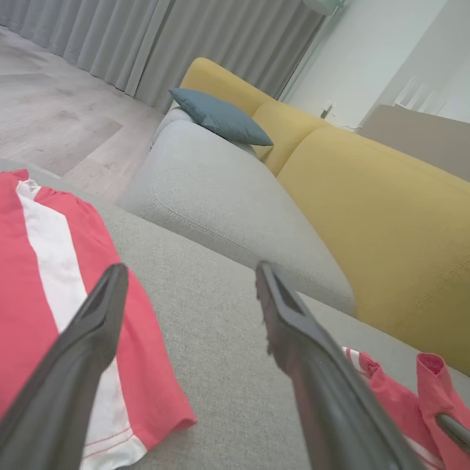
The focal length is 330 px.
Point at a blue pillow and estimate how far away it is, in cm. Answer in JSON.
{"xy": [214, 114], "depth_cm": 163.6}
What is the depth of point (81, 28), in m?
3.198
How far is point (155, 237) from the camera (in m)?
0.429
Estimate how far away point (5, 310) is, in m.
0.190
